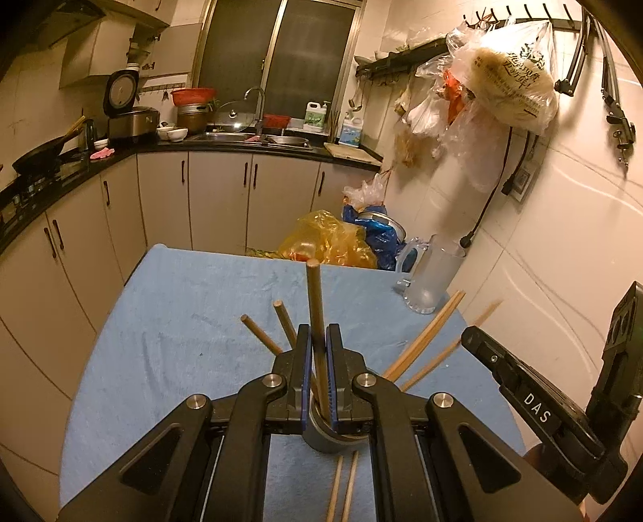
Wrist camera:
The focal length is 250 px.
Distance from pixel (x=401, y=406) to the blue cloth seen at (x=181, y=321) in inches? 14.5
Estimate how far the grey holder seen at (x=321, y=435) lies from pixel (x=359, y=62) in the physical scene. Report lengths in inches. 69.9
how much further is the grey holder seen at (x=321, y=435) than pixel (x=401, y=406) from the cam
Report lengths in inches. 5.4
